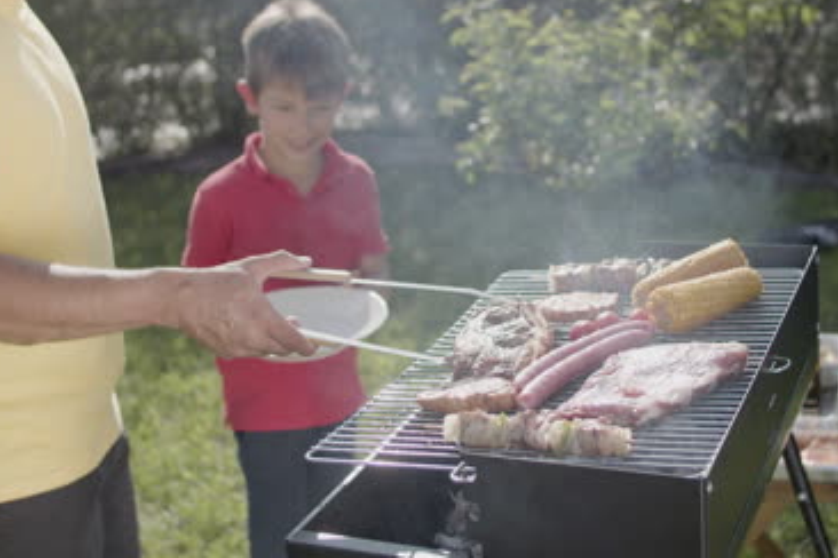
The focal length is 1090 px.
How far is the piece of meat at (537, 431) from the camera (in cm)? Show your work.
Edges: (442, 424), (633, 441)
Physical span ≈ 36.2 cm
Span in pixels = √((633 − 442)² + (441 − 424)²) = 192 px
Distance from the camera = focal length × physical span ÷ span in pixels = 1090 × 36.2 ÷ 192 = 205.5 cm
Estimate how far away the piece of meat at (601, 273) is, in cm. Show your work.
Edges: (549, 266), (664, 266)
Physical span ≈ 32.1 cm
Span in pixels = 664 − 549 = 115 px
Distance from the camera = focal length × physical span ÷ span in pixels = 1090 × 32.1 ÷ 115 = 304.3 cm
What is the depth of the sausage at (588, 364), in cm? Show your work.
Edges: (516, 404), (647, 327)
Physical span ≈ 34.2 cm
Span in pixels = √((647 − 516)² + (404 − 327)²) = 152 px
Distance from the camera = focal length × physical span ÷ span in pixels = 1090 × 34.2 ÷ 152 = 245.2 cm
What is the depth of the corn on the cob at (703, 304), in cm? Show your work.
Edges: (646, 315), (763, 287)
Physical span ≈ 29.5 cm
Span in pixels = √((763 − 646)² + (315 − 287)²) = 120 px
Distance from the camera = focal length × physical span ÷ span in pixels = 1090 × 29.5 ÷ 120 = 268.0 cm
